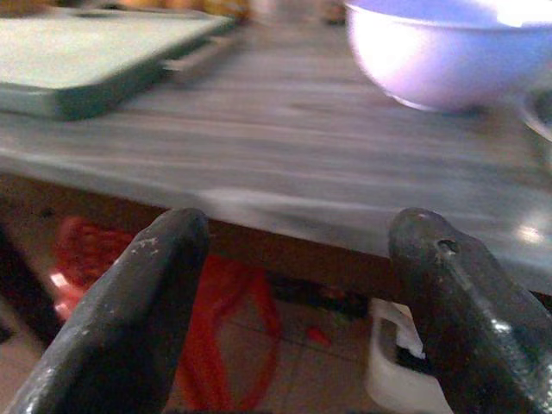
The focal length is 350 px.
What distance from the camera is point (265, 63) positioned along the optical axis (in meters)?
0.329

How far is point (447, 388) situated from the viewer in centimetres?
7.1

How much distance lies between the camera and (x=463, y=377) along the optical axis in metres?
0.066

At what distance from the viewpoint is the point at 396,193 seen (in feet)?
0.560

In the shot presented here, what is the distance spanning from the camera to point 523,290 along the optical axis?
6.6cm

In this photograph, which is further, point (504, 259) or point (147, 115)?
point (147, 115)

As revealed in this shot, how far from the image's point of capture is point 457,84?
209mm

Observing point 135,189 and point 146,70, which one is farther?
point 146,70

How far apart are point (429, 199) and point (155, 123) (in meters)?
0.177

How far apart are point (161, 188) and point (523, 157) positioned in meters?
0.197

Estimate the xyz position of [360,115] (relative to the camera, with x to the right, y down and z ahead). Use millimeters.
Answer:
(55, -63, 239)

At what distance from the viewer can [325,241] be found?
0.541 ft

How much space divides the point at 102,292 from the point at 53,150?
0.187 metres

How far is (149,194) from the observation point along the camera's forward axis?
0.616ft

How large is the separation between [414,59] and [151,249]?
19.5 cm

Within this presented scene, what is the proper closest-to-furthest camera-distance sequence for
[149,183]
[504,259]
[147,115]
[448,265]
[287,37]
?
[448,265] → [504,259] → [149,183] → [147,115] → [287,37]

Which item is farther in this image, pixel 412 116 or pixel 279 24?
pixel 279 24

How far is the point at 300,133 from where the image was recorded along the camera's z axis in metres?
0.221

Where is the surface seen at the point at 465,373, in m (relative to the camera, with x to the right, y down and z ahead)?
(0.035, 0.031, 0.065)

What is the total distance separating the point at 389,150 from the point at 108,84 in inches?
7.84

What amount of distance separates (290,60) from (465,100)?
17.0 centimetres

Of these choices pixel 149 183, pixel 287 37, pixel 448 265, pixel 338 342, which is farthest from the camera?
pixel 338 342

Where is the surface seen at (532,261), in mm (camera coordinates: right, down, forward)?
(99, 21, 137)
